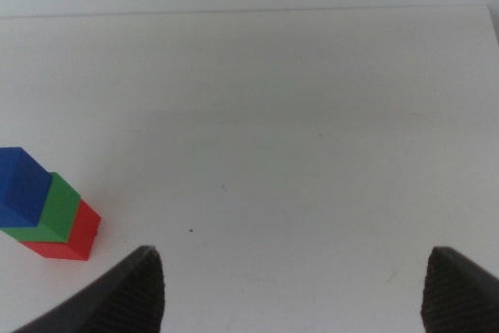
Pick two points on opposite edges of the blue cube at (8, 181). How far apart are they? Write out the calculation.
True size ≈ 7.1 cm
Edges: (8, 148), (8, 226)
Size in the image = 226 - 148 = 78 px
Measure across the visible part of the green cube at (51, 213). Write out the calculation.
True size ≈ 6.3 cm
Edges: (28, 241), (73, 190)
Size in the image = sqrt((73 - 28)^2 + (241 - 190)^2) = 68 px
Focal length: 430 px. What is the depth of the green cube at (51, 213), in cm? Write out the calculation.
Depth = focal length * true size / size in the image = 430 * 6.3 / 68 = 39.8 cm
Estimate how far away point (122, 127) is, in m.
0.56
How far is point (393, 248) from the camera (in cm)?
43.8
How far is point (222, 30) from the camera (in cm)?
63.1
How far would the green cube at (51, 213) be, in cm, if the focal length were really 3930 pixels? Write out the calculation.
Depth = focal length * true size / size in the image = 3930 * 6.3 / 68 = 364.1 cm
